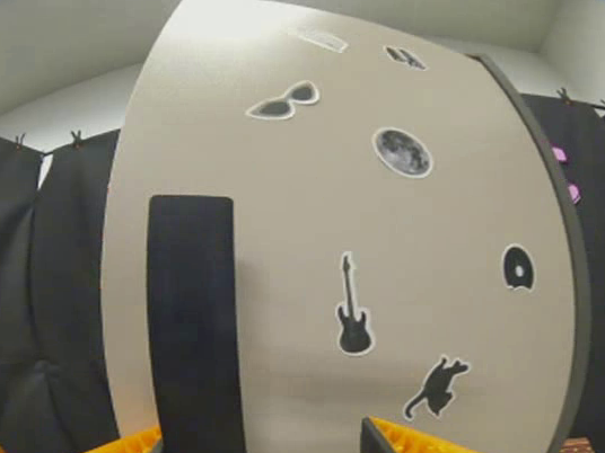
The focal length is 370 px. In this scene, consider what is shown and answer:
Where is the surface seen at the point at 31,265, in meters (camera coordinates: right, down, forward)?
(-0.724, 0.084, 0.761)

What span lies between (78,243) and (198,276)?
0.901 meters

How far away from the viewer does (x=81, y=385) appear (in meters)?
0.726

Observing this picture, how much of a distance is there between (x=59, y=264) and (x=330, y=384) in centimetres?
92.5

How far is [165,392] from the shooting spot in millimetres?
103

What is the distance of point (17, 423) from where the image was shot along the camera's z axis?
1.763 feet

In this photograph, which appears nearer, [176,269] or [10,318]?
[176,269]

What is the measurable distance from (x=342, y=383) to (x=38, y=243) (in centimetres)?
97.2

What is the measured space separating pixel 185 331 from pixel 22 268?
934 millimetres

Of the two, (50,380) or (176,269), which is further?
(50,380)

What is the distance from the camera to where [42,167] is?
0.859 metres

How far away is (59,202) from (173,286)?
96.2cm

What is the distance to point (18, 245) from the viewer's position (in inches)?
29.41

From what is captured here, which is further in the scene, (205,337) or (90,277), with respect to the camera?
(90,277)

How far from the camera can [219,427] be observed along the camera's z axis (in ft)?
0.343

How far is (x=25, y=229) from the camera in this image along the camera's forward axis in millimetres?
782

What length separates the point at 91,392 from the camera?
0.731m

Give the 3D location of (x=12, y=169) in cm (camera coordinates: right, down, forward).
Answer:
(-78.9, -22.8, 75.7)

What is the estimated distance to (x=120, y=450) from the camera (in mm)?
89

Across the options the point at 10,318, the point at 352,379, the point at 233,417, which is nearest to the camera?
the point at 233,417

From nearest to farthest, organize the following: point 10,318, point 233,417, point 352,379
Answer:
point 233,417, point 352,379, point 10,318

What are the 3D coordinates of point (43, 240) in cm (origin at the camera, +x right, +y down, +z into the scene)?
(-69.6, 1.1, 79.4)

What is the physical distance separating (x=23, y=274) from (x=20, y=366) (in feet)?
0.918
